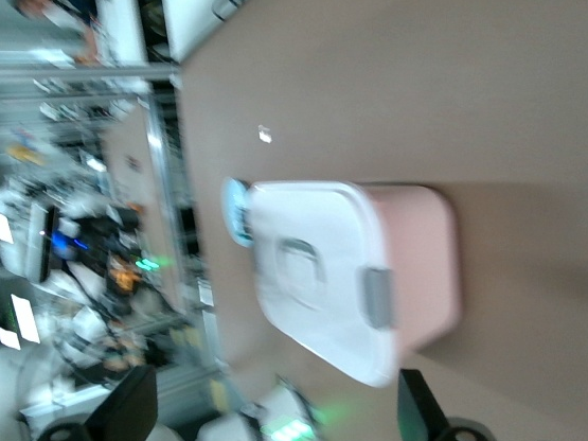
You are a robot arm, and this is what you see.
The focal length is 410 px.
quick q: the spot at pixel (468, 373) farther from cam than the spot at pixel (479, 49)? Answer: Yes
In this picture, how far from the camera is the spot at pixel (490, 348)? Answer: About 0.485 meters from the camera.
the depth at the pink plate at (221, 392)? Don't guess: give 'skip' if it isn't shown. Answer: skip
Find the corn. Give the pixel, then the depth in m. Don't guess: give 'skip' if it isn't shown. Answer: skip
